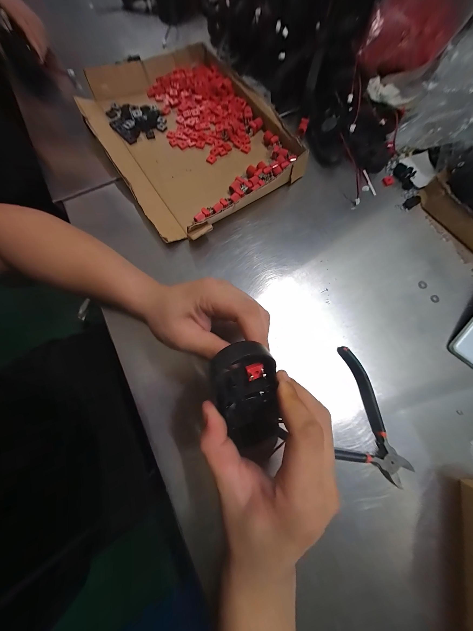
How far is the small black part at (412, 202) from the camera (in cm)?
31.7
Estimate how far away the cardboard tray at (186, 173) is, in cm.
32.7
